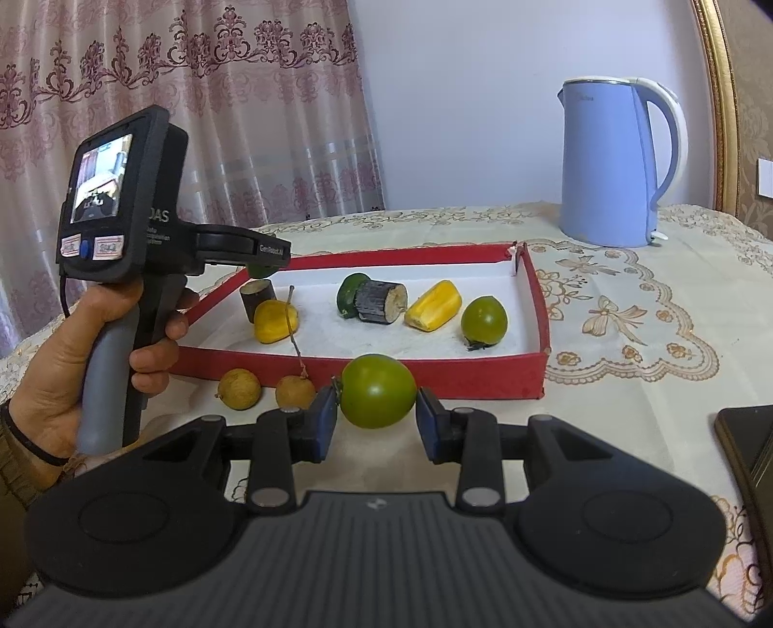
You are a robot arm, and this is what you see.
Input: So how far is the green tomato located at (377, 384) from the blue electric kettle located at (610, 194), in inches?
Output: 17.1 inches
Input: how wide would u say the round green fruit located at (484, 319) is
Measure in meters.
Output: 0.034 meters
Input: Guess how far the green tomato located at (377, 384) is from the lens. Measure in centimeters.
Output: 13.7 centimeters
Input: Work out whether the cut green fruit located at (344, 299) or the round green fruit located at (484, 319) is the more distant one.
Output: the cut green fruit
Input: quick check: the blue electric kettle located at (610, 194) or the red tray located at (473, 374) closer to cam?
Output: the red tray
